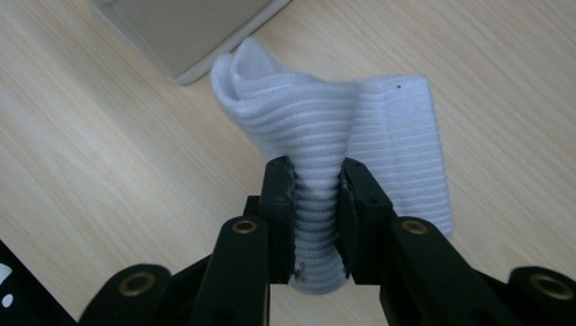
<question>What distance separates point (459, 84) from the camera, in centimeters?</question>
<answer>It's 23.2cm away.</answer>
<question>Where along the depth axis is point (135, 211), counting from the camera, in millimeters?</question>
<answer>It's about 210mm away.</answer>
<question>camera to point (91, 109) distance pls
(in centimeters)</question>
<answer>Depth: 21.7cm.</answer>
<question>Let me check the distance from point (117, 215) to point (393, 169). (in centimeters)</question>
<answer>Around 18.8cm, point to point.</answer>
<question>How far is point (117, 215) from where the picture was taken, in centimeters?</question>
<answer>Close to 20.9cm.</answer>
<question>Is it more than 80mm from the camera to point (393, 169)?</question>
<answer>Yes.</answer>
